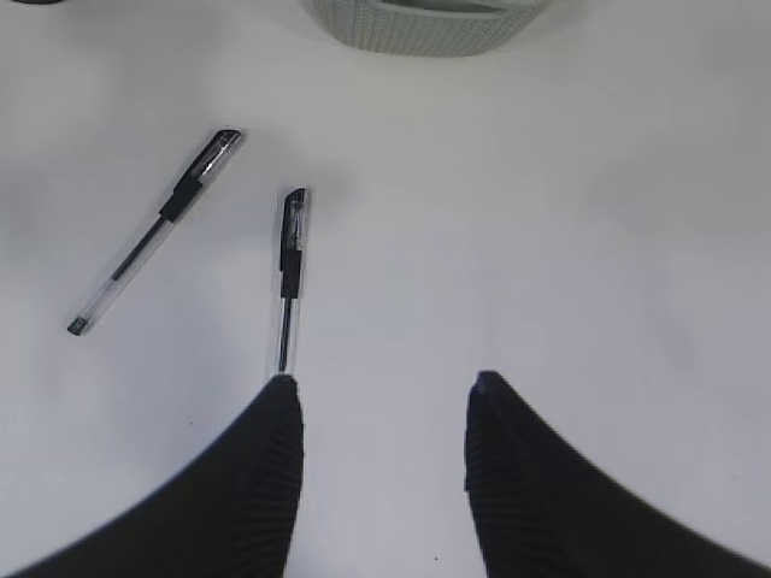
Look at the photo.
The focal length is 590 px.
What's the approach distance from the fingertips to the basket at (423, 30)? 0.257 metres
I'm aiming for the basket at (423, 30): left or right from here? right
